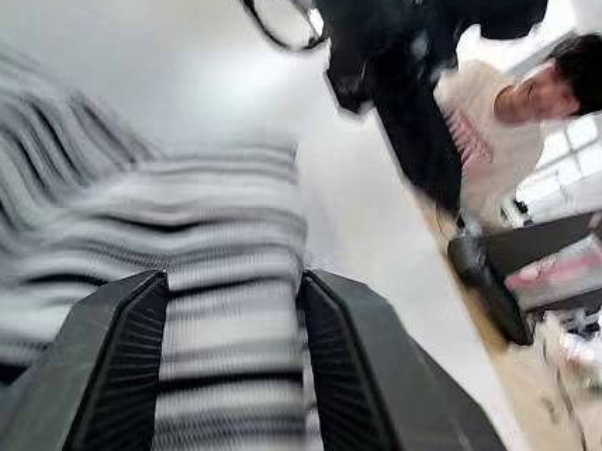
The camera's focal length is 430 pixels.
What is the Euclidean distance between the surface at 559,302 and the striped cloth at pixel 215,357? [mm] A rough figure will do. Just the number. 864
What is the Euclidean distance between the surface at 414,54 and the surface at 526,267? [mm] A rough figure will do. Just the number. 706
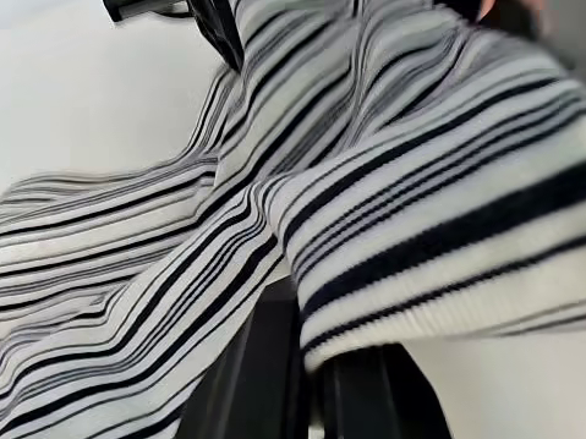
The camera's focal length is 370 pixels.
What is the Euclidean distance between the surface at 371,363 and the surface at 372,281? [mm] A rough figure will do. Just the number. 14
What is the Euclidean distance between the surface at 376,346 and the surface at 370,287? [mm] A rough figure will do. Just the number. 10
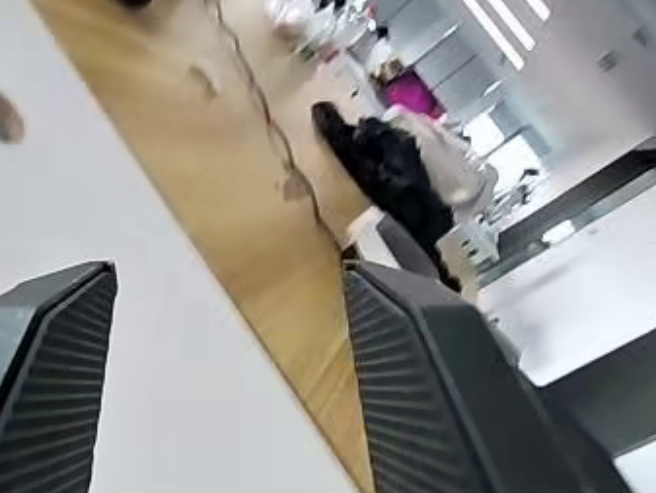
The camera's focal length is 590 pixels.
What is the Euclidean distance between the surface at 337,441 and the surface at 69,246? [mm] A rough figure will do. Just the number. 243
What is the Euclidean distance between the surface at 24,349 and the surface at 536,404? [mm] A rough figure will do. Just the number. 57
